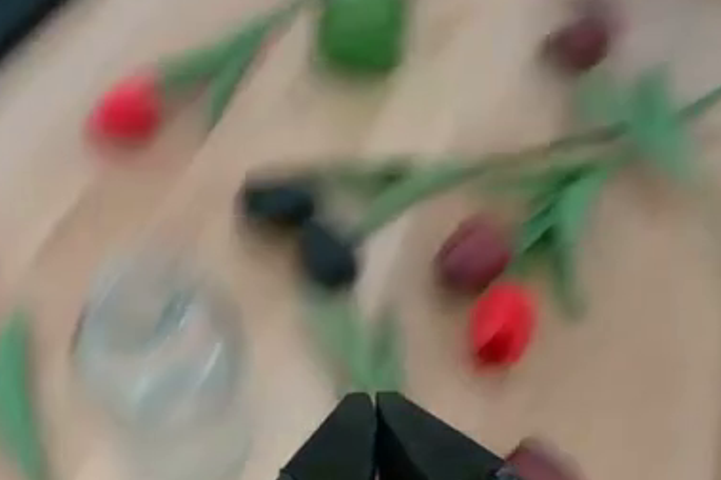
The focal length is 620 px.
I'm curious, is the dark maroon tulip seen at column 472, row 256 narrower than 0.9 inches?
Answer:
no
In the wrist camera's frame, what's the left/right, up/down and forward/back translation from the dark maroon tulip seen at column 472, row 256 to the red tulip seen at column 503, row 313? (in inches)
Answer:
0.4 inches to the right, 1.2 inches down, 0.9 inches back
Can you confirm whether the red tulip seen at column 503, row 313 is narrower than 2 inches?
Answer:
yes
